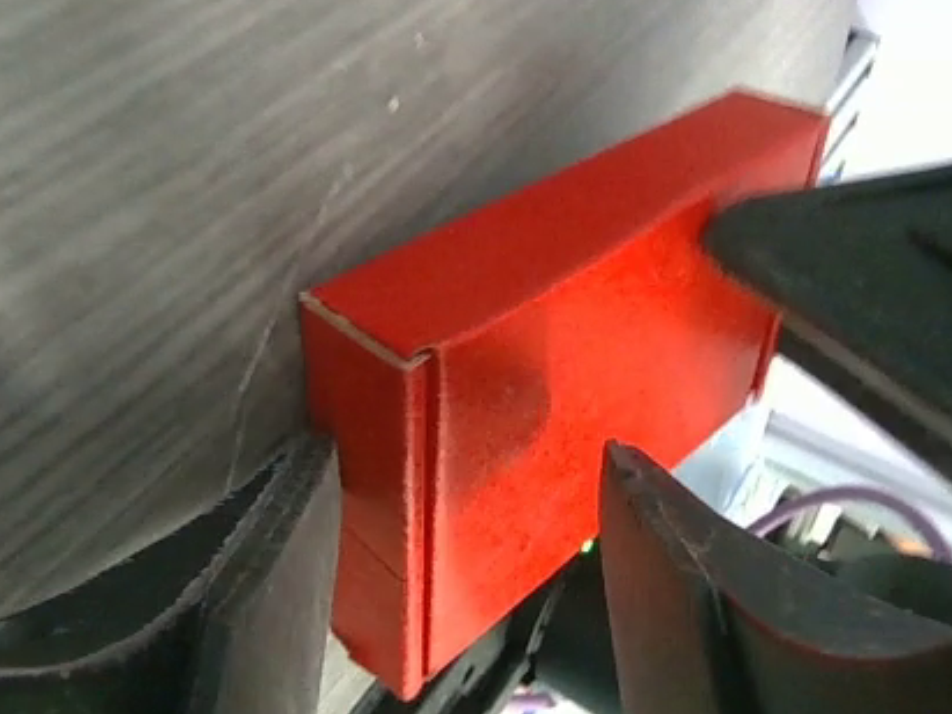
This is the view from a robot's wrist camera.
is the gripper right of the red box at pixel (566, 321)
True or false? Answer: False
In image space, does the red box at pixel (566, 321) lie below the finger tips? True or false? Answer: False
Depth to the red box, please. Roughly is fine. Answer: ~6 inches
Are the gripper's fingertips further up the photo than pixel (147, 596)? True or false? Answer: True
